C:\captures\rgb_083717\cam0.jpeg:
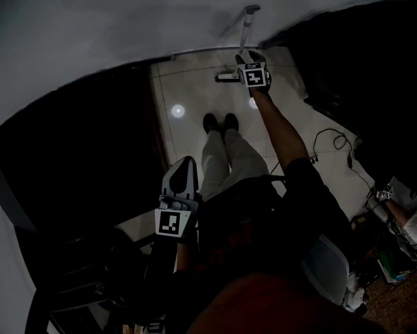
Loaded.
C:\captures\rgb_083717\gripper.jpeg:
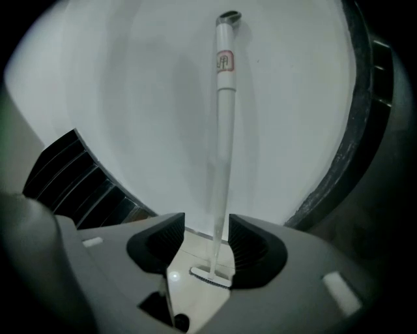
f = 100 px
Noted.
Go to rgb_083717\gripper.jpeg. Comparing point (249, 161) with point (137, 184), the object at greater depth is point (137, 184).
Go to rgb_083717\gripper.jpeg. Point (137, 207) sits 63 cm from the camera.
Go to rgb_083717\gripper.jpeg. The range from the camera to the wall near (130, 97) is 19 cm.
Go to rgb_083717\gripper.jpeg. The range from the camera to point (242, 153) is 19 cm.
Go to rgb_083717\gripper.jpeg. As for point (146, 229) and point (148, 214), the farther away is point (148, 214).
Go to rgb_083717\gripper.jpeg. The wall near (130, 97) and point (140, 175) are 32 cm apart.
